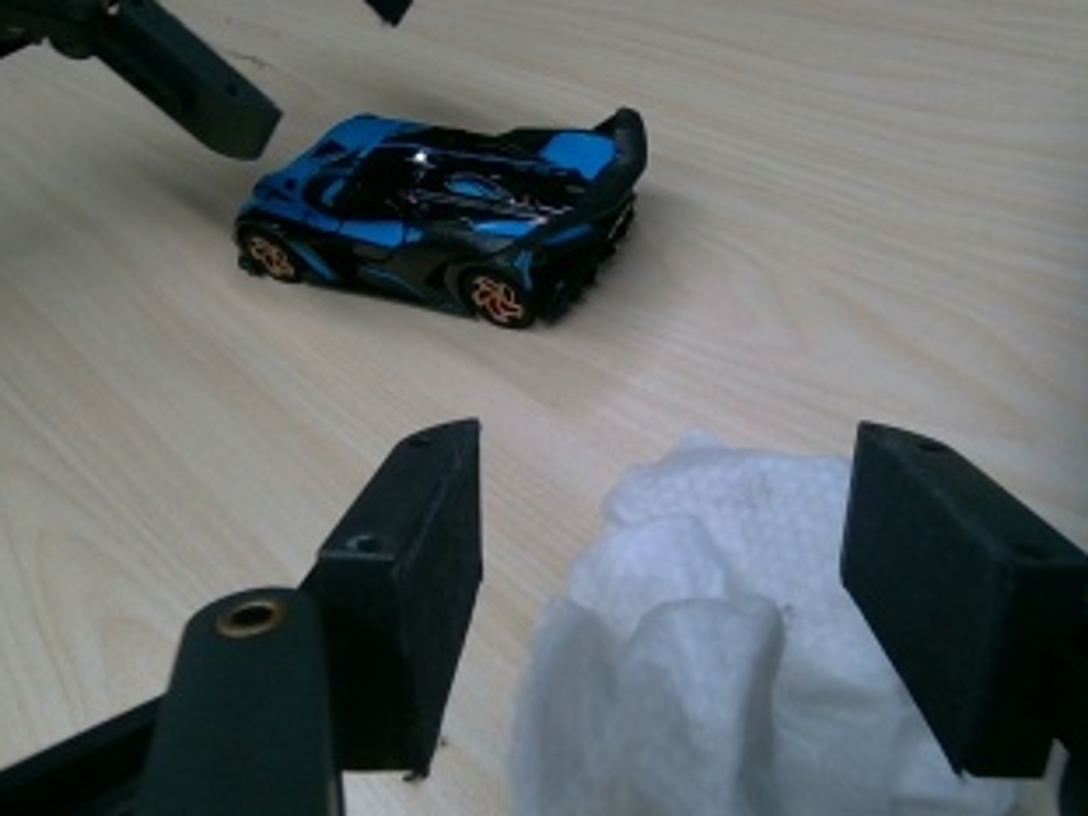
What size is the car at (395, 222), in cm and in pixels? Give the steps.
Physical span ≈ 12.9 cm
Edge pixels: (235, 227), (630, 217)
Apparent span = √((630 − 235)² + (227 − 217)²) = 395 px
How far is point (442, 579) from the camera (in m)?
0.08
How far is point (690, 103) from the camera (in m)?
0.29
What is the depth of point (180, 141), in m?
0.35
